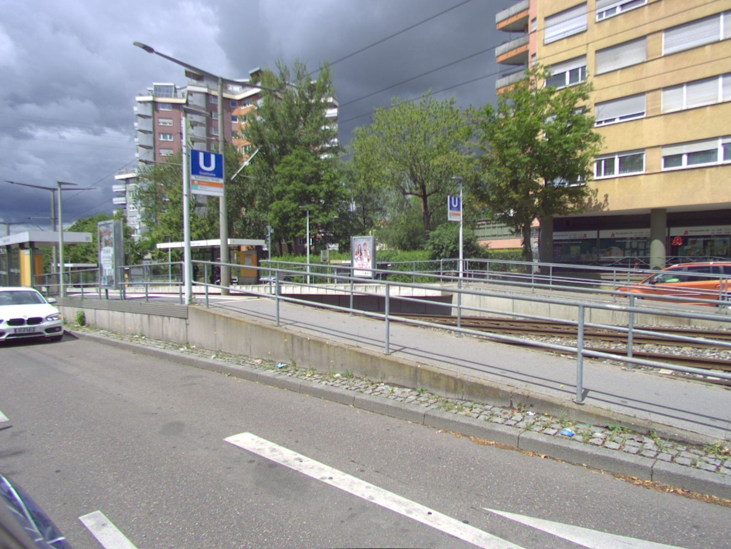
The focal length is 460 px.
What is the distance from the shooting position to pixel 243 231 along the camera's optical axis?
5370 centimetres

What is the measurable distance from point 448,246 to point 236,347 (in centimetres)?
2221

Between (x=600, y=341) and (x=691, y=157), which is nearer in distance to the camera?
(x=600, y=341)

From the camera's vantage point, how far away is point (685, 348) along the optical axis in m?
8.44

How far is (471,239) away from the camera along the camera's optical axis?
28224mm

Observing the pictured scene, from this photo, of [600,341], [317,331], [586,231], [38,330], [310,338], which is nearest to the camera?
[310,338]

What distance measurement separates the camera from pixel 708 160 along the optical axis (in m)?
21.1

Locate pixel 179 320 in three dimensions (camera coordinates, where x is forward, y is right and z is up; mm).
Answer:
(9679, -3886, -923)

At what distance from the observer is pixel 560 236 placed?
29.1 m

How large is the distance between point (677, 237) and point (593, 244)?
4541mm

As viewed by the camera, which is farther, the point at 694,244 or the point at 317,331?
the point at 694,244

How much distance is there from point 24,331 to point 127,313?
2.46 meters

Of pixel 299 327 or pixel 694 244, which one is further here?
pixel 694 244

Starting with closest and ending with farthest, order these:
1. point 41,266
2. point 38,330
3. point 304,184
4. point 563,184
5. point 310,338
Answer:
point 310,338, point 38,330, point 41,266, point 563,184, point 304,184

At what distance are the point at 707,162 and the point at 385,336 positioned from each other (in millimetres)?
22000

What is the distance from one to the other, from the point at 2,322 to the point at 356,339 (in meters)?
9.92

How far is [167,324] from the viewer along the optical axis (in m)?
10.0

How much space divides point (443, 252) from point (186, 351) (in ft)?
73.6

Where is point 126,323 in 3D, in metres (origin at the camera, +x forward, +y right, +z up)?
(11.78, -6.05, -1.21)

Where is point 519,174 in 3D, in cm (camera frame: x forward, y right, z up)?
(2397, 817, 516)

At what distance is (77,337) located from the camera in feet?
42.1

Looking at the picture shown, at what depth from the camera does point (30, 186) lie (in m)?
39.2

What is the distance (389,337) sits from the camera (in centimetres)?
675
